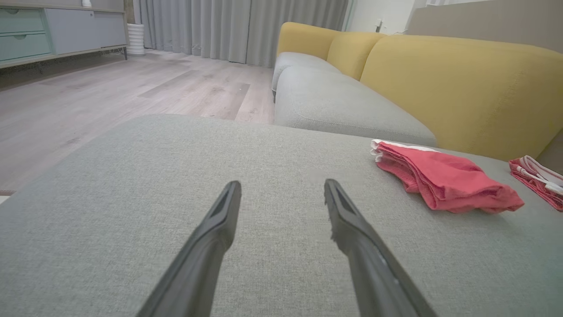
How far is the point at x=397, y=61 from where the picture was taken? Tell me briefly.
The point at x=397, y=61 appears at a camera distance of 1180 millimetres.
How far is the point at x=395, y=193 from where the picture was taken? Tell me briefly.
The point at x=395, y=193 appears at a camera distance of 314 millimetres.
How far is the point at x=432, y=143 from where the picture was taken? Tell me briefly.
The point at x=432, y=143 appears at a camera distance of 759 millimetres.
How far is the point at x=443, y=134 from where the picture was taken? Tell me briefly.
The point at x=443, y=134 appears at a camera distance of 793 millimetres.
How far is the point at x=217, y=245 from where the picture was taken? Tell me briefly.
The point at x=217, y=245 appears at a camera distance of 75 millimetres.
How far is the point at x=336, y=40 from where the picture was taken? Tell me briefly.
The point at x=336, y=40 appears at a camera distance of 2436 millimetres.
